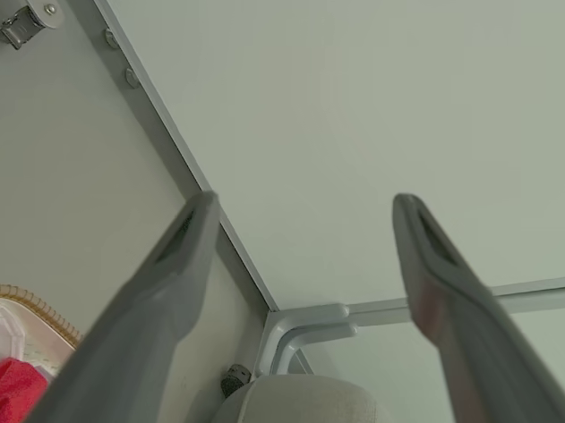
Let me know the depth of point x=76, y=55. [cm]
67.4 cm, roughly.
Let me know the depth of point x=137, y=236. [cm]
73.7 cm, roughly.
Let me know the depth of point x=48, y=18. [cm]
54.7 cm, roughly.
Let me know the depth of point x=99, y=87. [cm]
71.0 cm, roughly.
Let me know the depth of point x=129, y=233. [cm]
72.2 cm, roughly.
